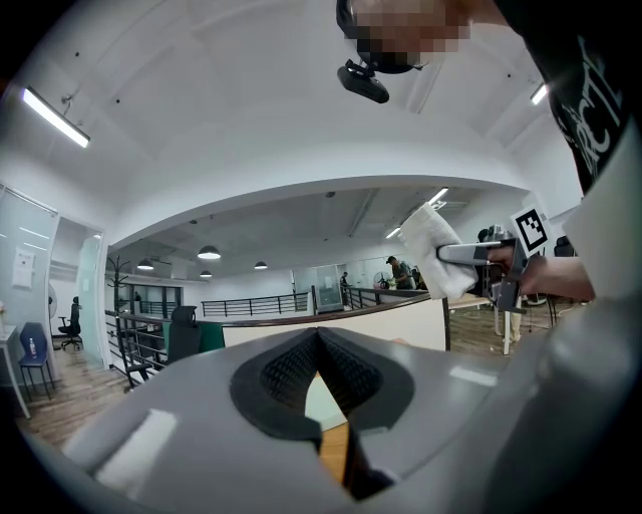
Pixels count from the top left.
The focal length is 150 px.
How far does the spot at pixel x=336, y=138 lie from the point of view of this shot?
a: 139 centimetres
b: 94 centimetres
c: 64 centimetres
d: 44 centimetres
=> a
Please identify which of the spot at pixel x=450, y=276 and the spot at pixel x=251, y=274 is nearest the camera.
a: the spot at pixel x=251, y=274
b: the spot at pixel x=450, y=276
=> b
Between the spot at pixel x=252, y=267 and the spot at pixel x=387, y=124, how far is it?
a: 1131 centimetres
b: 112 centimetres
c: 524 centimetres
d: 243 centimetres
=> c
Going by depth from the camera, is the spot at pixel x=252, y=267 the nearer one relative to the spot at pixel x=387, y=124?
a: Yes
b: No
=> b
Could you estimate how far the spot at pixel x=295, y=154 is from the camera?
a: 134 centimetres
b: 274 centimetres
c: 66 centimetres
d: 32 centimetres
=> a
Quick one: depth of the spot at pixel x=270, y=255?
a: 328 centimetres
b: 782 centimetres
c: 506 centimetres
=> c
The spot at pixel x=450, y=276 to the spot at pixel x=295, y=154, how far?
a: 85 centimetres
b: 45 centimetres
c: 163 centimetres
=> c
